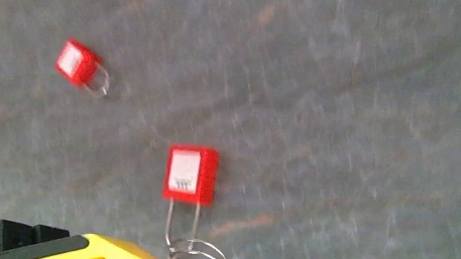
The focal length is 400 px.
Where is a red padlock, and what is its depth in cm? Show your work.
Pixel: (77, 62)
Opposite edges: (74, 85), (95, 54)
Size in pixels = √((95 - 74)² + (85 - 54)²) = 37 px
Actual size ≈ 4.0 cm
Distance from the camera = focal length · actual size / size in pixels = 400 · 4.0 / 37 = 43.2 cm
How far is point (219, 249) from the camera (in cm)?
30.9
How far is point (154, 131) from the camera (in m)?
0.371
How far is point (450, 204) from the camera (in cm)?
23.4
